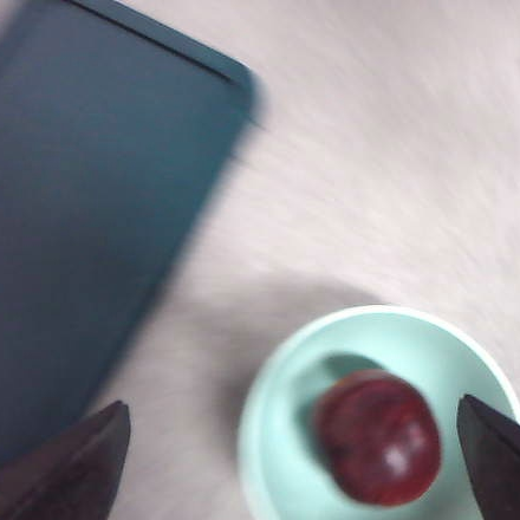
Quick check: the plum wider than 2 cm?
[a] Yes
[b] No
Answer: a
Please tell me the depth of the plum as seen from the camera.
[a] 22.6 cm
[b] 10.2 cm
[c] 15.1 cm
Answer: a
